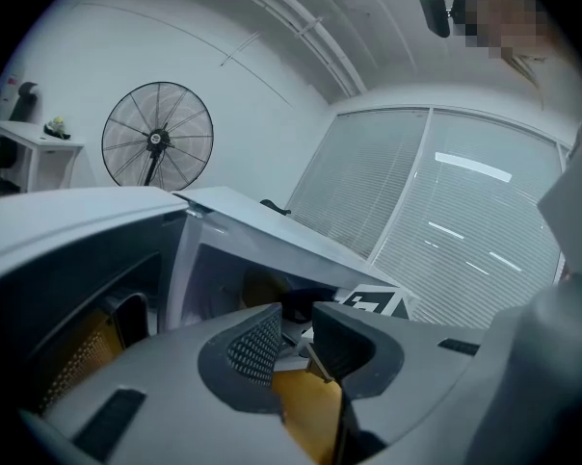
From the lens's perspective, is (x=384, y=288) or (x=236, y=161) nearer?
(x=384, y=288)

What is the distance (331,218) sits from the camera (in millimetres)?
1195

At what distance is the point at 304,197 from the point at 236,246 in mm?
1457

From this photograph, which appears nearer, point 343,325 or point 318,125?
point 343,325

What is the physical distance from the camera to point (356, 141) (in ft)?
4.004

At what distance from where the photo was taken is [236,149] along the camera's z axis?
129.6 centimetres

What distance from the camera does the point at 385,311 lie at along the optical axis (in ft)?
0.315

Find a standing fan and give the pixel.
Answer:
(158, 137)

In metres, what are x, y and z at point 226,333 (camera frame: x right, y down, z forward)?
(-0.034, 0.052, 0.063)

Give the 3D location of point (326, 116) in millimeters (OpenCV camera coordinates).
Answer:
(466, -1593, 1637)

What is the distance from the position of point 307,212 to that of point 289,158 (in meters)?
0.710

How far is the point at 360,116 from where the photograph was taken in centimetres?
125.0

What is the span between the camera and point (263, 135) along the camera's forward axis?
1374mm

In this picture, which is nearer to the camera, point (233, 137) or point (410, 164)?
point (410, 164)

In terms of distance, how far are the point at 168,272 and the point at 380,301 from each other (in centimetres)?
17.5

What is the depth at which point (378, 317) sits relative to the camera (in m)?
0.067

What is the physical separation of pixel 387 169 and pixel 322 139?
1.020 m

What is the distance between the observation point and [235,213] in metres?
0.126
